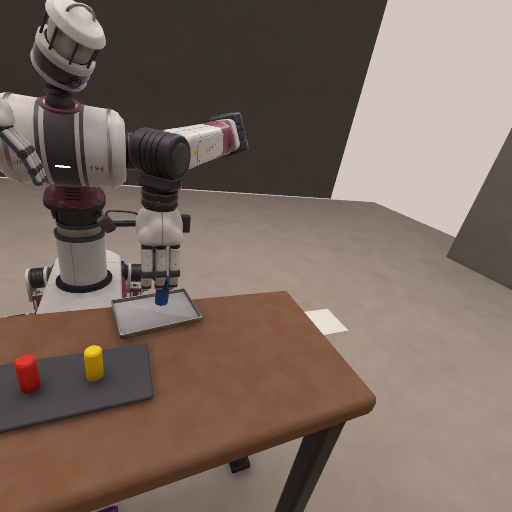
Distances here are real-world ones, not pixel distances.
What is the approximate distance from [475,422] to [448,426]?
18.7cm

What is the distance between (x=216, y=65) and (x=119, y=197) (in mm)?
2344

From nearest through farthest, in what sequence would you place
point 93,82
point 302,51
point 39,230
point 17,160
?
1. point 17,160
2. point 39,230
3. point 93,82
4. point 302,51

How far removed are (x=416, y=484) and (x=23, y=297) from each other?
2332mm

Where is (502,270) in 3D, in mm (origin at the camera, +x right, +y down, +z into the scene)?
(2874, 169, 3350)

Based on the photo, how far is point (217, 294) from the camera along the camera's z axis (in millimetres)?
2204

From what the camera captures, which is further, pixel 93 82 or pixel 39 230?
pixel 93 82

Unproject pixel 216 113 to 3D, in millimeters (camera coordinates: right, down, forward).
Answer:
(-608, -2195, 4424)

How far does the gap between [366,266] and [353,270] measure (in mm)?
250

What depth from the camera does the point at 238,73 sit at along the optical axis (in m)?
4.29

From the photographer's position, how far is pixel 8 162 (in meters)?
0.73

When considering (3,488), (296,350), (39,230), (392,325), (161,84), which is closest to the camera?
(3,488)

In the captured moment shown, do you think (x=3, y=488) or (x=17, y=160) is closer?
(x=3, y=488)

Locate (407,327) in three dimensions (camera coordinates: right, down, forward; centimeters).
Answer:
(118.2, 55.8, 224.1)

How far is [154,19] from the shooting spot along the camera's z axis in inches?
143.19

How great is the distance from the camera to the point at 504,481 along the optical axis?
1.28 meters

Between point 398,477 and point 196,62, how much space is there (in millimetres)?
4819

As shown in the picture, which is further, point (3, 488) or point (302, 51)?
point (302, 51)

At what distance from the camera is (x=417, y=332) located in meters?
2.20

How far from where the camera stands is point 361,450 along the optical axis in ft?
4.26

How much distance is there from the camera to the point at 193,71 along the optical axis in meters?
4.06

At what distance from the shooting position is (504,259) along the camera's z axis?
3.33 meters

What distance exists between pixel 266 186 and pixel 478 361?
412.3 centimetres
